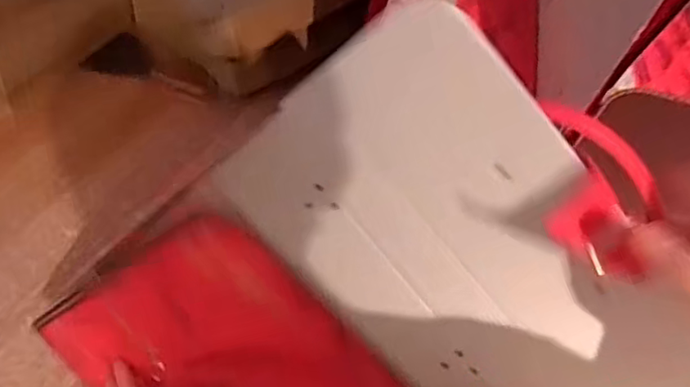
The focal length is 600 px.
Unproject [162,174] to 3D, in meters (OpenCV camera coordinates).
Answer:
(-0.222, -0.024, 0.701)

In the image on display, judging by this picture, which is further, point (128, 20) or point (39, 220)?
point (128, 20)

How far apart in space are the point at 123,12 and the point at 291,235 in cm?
46.5

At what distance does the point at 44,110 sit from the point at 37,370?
1.100 feet

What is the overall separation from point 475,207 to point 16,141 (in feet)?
1.81

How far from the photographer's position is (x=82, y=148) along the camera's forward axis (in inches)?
27.59

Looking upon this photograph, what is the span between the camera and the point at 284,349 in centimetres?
28.1

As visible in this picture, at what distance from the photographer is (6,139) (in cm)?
68.1

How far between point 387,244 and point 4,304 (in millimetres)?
388

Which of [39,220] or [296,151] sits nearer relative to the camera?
[296,151]

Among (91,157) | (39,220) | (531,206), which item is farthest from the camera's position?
(91,157)

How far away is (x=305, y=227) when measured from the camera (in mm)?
535

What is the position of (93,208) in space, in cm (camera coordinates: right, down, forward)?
(-28.9, 1.7, 65.5)

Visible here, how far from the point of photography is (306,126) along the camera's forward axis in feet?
1.52

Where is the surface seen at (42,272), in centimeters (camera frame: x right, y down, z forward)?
(-31.9, 8.3, 59.6)

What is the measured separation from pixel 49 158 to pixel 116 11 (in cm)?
24.2

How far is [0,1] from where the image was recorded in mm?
634

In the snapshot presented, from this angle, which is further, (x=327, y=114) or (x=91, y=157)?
(x=91, y=157)

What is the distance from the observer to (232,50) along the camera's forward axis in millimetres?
727

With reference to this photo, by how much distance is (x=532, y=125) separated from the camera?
0.39m

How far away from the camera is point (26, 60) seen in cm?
69.2

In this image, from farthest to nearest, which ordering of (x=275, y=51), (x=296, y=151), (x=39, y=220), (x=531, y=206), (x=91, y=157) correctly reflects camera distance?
(x=275, y=51) → (x=91, y=157) → (x=39, y=220) → (x=296, y=151) → (x=531, y=206)

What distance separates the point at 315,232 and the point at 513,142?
201 millimetres
